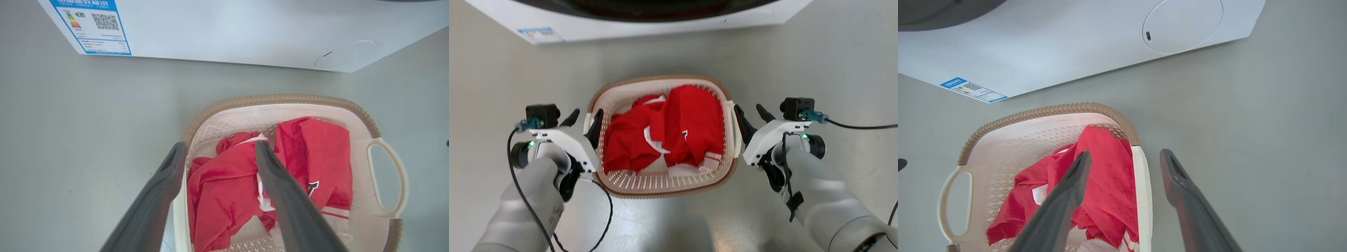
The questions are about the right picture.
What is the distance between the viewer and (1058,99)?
0.416m

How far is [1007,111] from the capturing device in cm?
46.0
